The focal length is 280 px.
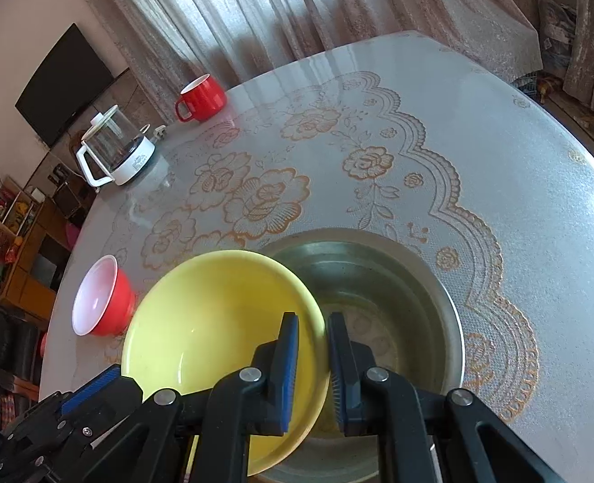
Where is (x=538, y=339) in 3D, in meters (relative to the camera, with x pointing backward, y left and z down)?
(-0.132, -0.170, 0.069)

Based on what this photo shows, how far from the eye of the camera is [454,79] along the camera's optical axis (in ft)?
1.072

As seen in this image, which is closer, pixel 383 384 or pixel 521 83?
pixel 383 384

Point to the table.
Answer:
(567, 224)

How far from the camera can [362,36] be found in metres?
1.244

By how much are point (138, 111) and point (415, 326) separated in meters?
2.178

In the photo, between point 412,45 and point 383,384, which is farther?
point 412,45

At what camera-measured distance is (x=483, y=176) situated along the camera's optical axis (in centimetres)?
22.3

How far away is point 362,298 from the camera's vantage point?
0.198 metres

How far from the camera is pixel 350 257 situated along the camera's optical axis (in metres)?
0.183

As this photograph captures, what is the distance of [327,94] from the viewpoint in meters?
0.419

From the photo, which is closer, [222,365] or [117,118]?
[222,365]

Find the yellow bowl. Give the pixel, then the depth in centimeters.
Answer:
(210,329), 16.0 centimeters

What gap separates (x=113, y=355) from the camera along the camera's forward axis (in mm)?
283

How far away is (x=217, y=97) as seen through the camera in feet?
1.787

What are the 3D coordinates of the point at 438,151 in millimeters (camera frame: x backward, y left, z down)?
(-261, -151, -98)

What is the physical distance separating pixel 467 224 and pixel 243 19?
1.670 metres

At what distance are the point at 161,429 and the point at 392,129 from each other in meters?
0.350

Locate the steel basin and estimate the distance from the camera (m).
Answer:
[391,292], 0.173 m

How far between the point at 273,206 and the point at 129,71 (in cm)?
191.0
